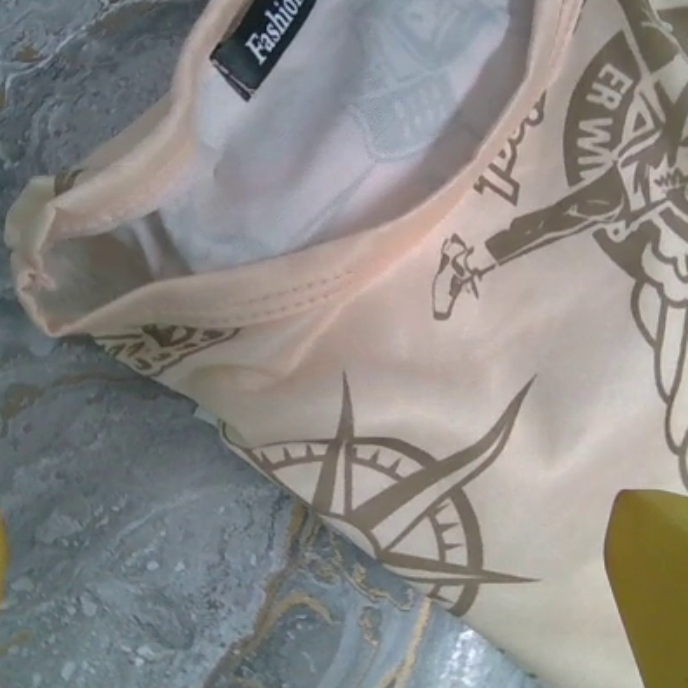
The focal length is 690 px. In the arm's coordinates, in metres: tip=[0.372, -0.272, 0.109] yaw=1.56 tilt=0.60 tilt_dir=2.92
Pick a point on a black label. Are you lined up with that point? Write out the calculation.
Black label: at (251, 51)
Going straight down, the gripper lands at: (259, 467)
Gap right in the image ≈ -0.003 m
Gap up in the image ≈ 0.105 m
Image right, in the arm's axes = (cos(yaw), sin(yaw)) = (cos(1.56), sin(1.56)) = (0.011, 1.000)
Image up, in the arm's axes = (-sin(yaw), cos(yaw)) = (-1.000, 0.011)
Move = gap right · image right + gap up · image up = -0.003 · (0.011, 1.000) + 0.105 · (-1.000, 0.011) = (-0.105, -0.002) m
New position = tip + move = (0.372, -0.272) + (-0.105, -0.002) = (0.267, -0.274) m
Length of the move = √((-0.105)² + (-0.002)²) = 0.105 m
Lined up (within 0.02 m)? 0.105 ≥ 0.02, so no
